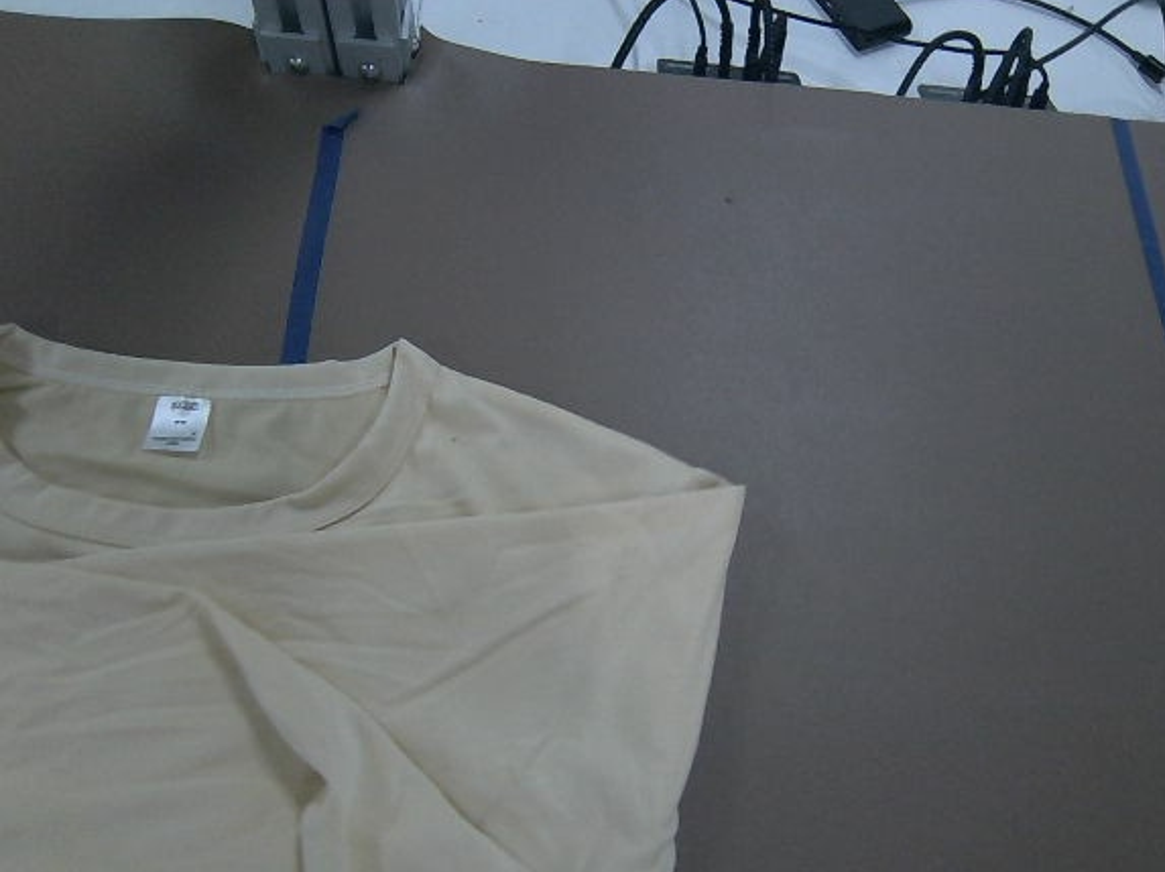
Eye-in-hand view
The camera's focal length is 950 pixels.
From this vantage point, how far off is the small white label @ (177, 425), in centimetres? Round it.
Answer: approximately 37 cm
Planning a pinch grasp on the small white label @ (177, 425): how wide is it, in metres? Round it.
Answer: approximately 0.02 m
